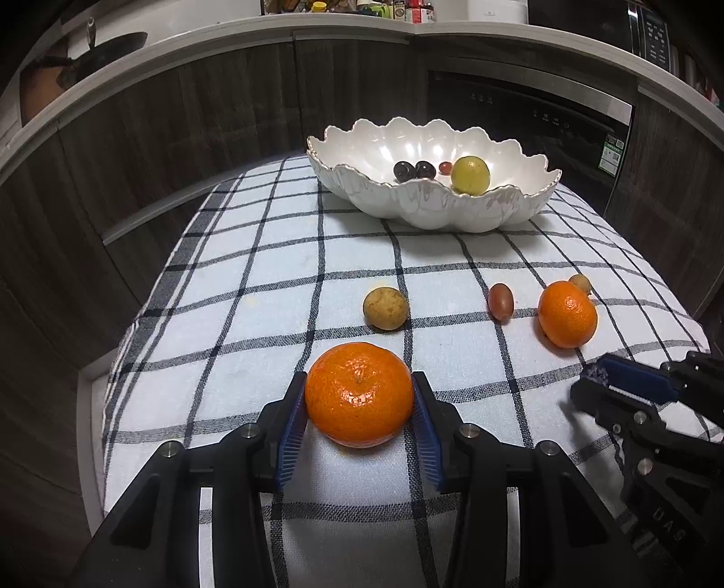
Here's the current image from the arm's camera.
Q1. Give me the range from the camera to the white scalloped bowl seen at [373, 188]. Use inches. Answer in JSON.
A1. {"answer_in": 7.8}

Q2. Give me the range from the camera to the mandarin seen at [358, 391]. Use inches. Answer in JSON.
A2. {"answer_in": 3.8}

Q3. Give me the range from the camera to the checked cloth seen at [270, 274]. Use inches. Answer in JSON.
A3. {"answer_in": 8.3}

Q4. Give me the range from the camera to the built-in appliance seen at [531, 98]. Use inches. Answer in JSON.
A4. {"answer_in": 16.1}

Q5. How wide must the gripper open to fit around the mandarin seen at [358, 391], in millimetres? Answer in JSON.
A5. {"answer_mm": 42}

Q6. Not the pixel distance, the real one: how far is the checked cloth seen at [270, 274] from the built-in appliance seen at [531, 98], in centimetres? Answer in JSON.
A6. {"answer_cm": 68.4}

